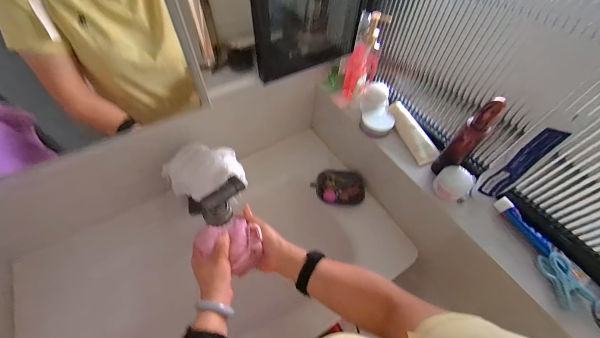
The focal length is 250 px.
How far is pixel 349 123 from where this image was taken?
2.066 ft

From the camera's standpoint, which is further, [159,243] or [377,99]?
[159,243]

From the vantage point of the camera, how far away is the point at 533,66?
0.673 meters

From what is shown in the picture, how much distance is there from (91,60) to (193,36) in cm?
38.4

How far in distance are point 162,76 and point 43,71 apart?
219 millimetres

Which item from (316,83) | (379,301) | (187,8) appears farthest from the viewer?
(316,83)

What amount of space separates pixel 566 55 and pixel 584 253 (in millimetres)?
402

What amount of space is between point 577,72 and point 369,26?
44.1 centimetres

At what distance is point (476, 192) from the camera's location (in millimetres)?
481

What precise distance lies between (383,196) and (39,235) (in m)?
0.740

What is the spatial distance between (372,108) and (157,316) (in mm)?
707

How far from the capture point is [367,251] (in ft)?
1.985

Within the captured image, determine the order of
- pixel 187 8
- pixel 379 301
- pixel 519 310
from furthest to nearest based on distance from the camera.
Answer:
pixel 519 310
pixel 379 301
pixel 187 8

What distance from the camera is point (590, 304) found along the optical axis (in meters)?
0.386

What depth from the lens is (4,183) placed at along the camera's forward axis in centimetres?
46.1

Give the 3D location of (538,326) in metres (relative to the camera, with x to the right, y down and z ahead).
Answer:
(0.387, 0.254, 0.412)

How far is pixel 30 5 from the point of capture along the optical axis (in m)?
0.471

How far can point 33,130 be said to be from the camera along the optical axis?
2.109 feet

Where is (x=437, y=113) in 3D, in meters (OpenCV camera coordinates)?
(0.309, -0.124, 0.575)

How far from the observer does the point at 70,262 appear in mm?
543

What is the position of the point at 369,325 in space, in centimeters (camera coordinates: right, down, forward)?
(10.1, 22.5, 36.7)

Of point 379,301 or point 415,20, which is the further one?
point 415,20

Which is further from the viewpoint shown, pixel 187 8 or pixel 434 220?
pixel 434 220
